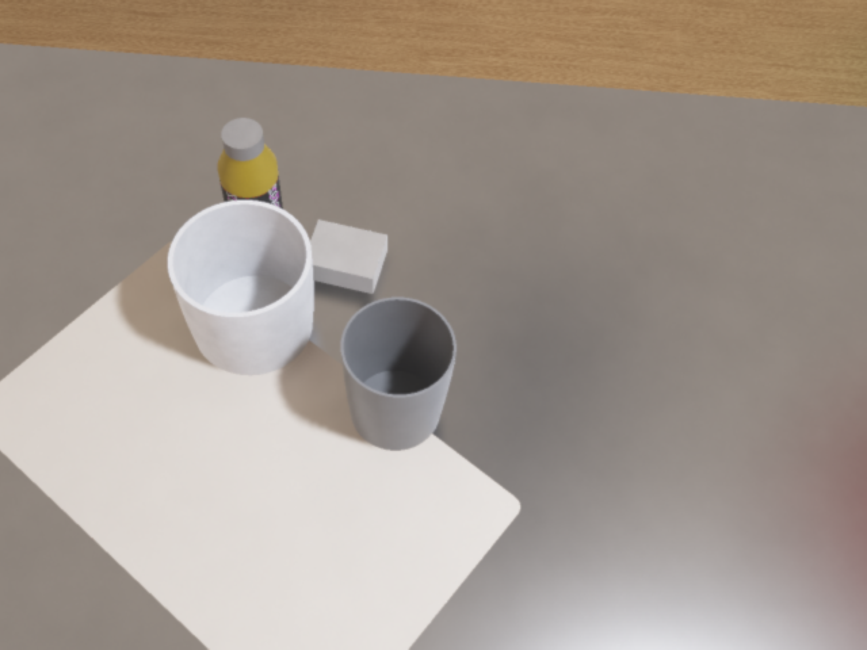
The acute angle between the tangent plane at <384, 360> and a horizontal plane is 86°.
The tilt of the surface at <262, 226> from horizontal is 89°.
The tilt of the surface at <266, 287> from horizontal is 0°.
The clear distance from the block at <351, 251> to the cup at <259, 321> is 0.9 centimeters.
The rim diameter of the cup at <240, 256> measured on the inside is 9.3 centimeters.
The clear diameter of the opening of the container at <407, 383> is 7.2 centimeters.
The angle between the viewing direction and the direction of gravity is 32°.
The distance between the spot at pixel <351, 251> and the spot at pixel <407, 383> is 11.7 centimeters.
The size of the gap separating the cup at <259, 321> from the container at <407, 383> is 4.5 centimeters.
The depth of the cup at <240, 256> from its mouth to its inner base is 8.7 centimeters.
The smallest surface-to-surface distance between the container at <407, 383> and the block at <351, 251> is 6.8 centimeters.
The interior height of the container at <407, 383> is 9.1 centimeters.
